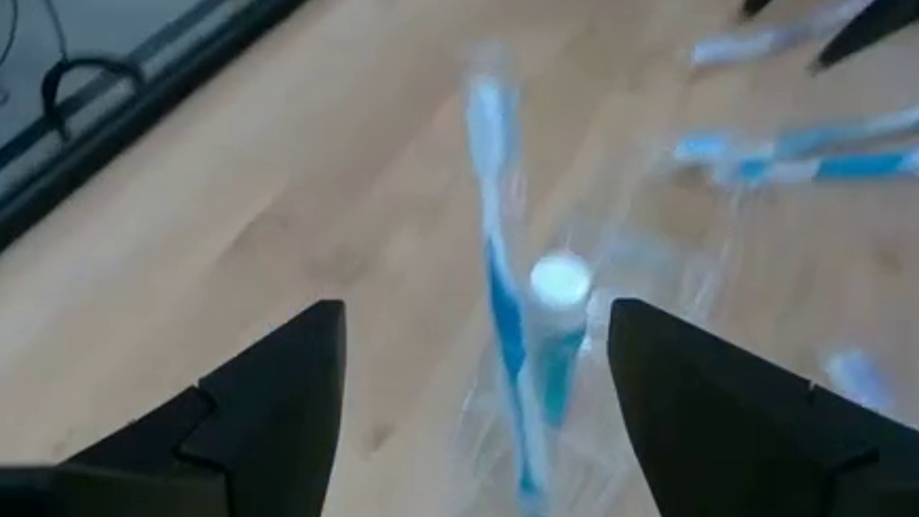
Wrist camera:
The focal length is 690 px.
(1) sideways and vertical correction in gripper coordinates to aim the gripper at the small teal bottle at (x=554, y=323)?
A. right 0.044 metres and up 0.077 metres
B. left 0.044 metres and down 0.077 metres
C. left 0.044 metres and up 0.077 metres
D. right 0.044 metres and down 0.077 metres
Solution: D
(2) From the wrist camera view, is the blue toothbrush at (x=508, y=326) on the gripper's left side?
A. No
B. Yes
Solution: A
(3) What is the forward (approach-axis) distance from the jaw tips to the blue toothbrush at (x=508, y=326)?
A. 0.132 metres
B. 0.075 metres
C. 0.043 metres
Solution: A
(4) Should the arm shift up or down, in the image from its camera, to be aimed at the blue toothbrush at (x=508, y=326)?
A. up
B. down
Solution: B
